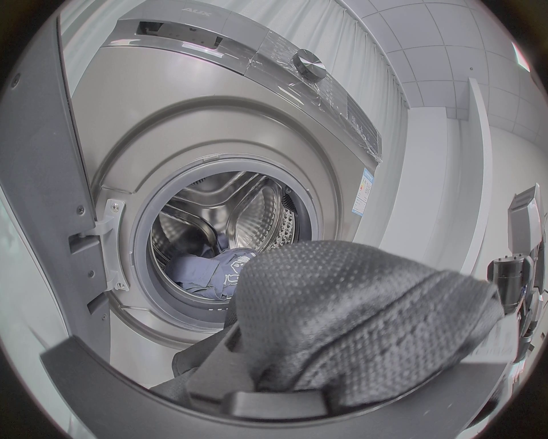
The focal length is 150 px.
distance camera to the surface at (318, 86): 0.182 m
the surface at (222, 309) minus the surface at (265, 167) depth: 0.099 m
real distance the surface at (345, 143) to the surface at (325, 176): 0.083 m
the surface at (318, 86) distance from the surface at (222, 309): 0.473 m
